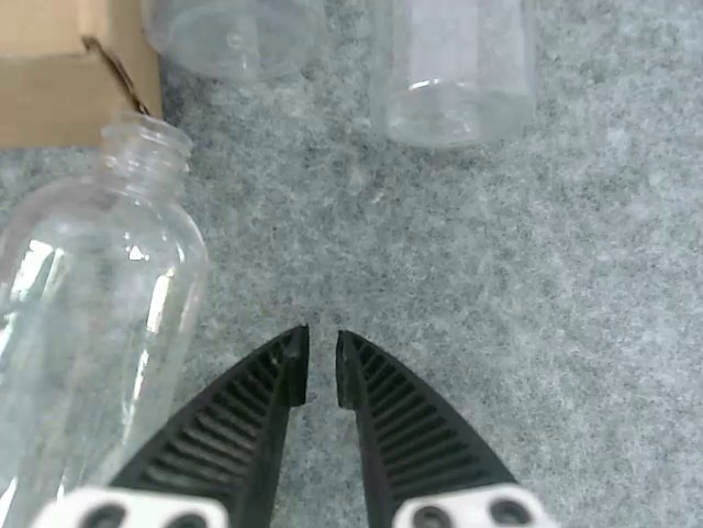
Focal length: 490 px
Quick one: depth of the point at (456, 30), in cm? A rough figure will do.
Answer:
16cm.
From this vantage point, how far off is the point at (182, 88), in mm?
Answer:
137mm.
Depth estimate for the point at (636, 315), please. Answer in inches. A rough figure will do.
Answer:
6in.
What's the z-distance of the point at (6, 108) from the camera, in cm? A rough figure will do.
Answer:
11cm.
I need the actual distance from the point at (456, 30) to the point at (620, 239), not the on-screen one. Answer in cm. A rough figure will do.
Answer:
9cm.
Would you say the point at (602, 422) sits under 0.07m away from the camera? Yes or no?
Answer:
No.
